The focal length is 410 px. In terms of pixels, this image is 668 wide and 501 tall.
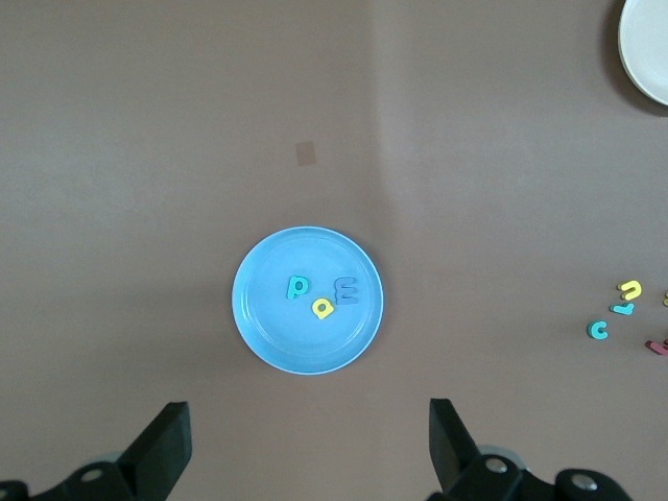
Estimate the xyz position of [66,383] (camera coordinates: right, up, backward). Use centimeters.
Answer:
(-38.6, -18.3, -57.0)

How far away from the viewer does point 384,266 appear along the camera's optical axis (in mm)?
548

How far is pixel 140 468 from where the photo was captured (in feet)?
0.375

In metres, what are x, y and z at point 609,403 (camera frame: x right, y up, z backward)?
(0.379, -0.207, -0.559)

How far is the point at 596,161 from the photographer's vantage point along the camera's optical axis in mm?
530

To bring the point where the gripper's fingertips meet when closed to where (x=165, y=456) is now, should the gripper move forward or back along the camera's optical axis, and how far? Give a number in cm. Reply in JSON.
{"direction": "back", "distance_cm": 3.6}

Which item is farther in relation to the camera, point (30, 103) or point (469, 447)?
point (30, 103)

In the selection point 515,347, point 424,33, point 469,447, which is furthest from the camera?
point 515,347

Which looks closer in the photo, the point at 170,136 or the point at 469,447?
the point at 469,447

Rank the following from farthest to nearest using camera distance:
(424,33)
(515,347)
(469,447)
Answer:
(515,347)
(424,33)
(469,447)

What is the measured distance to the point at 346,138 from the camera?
1.748 ft

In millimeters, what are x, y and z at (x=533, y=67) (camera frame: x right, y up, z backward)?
(255, 244, -521)

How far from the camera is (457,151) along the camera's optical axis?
0.532 meters

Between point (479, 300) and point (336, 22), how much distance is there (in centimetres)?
41.2

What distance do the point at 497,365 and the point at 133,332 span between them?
1.669 ft

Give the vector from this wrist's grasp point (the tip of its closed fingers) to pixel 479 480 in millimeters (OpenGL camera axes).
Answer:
(45, 7, 66)

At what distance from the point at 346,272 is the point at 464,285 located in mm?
163

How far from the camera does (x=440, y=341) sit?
0.556 m

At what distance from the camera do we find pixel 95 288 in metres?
0.557

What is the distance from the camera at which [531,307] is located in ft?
1.801

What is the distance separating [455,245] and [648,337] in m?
0.296

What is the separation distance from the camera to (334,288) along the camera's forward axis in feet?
1.788

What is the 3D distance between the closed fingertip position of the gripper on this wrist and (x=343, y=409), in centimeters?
43.2

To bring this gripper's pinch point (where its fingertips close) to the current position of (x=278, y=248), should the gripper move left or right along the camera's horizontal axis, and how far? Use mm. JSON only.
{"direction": "left", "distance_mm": 68}

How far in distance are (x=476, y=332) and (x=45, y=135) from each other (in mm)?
642

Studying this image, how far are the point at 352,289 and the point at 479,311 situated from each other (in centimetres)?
17.7
